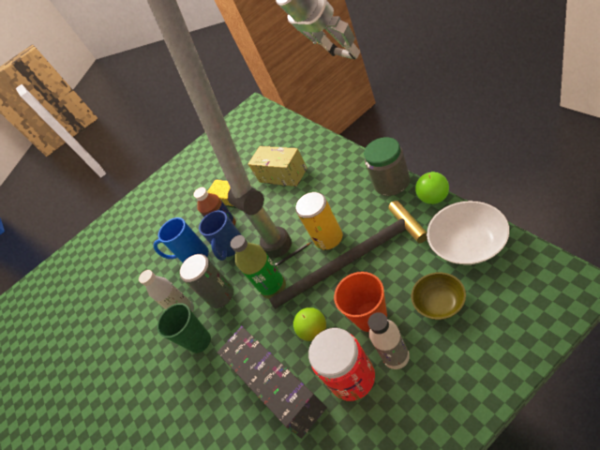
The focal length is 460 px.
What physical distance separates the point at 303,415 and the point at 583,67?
5.452ft

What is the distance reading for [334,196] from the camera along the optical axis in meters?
1.081

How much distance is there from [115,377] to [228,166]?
0.531m

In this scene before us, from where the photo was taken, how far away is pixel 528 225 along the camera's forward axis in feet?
5.266

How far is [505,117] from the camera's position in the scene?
1954mm

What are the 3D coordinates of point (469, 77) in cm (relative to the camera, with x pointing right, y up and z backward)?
(81.7, 71.3, -219.9)

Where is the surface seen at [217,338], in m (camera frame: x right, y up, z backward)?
(-0.173, -0.238, -0.951)

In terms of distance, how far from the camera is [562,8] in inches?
88.99

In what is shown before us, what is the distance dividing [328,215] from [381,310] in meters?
0.232

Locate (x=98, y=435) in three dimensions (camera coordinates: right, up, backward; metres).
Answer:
(-0.402, -0.421, -0.911)

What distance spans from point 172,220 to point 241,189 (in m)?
0.270

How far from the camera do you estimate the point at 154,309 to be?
1.067 metres

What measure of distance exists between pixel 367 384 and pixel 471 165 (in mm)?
1359

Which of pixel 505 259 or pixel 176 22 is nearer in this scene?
pixel 176 22

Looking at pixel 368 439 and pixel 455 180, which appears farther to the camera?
pixel 455 180

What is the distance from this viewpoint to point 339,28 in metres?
0.852

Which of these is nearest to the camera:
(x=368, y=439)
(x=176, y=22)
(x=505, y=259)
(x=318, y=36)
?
(x=176, y=22)

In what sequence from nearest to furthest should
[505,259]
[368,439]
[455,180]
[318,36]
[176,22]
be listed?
[176,22]
[368,439]
[505,259]
[318,36]
[455,180]

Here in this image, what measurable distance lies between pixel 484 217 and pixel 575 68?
121.6 centimetres

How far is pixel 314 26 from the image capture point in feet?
2.770

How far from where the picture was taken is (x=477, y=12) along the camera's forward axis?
250.1 cm

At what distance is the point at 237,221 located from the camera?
45.26 inches
